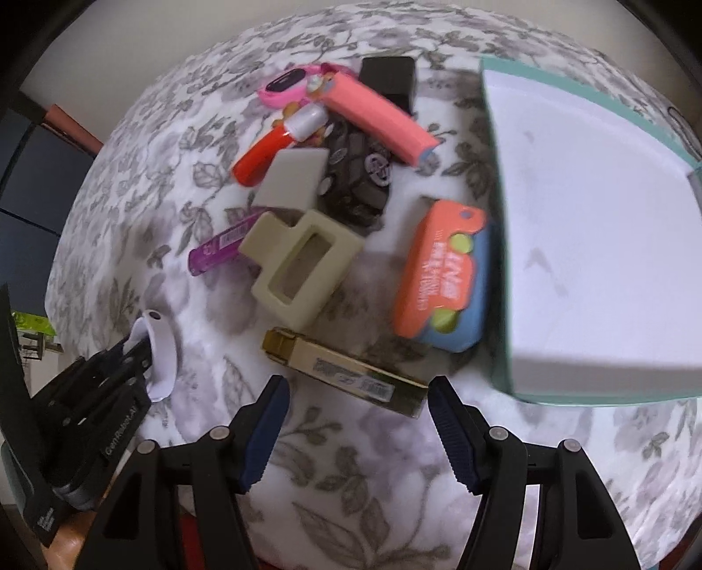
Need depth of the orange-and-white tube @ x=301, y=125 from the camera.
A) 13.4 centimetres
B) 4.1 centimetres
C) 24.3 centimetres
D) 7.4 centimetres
A)
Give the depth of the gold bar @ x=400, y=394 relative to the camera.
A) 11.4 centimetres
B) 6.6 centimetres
A)
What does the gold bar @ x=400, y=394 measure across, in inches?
0.6 inches
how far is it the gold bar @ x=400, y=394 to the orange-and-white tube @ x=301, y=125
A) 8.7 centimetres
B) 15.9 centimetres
B)
